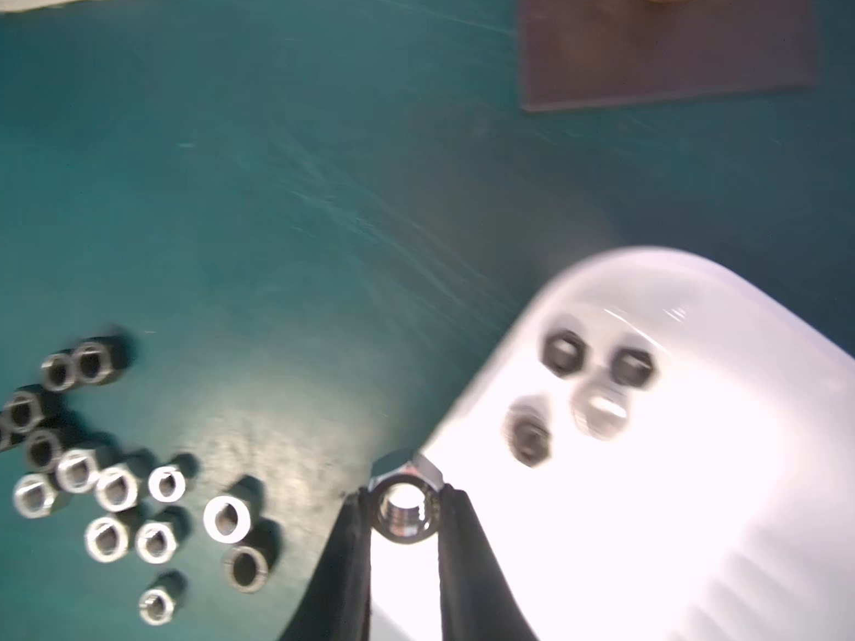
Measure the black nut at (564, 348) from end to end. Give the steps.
Actual span ≈ 2.3 cm
Endpoints: (559, 376), (569, 330)
Span in the image = √((569 - 559)² + (376 - 330)²) = 47 px
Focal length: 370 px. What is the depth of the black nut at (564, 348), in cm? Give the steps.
Depth = focal length · actual span / span in the image = 370 · 2.3 / 47 = 18.1 cm
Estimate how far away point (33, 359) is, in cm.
22.6
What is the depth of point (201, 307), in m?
0.22
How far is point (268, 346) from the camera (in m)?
0.21
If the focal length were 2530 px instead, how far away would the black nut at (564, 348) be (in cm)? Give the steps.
Depth = focal length · actual span / span in the image = 2530 · 2.3 / 47 = 123.8 cm
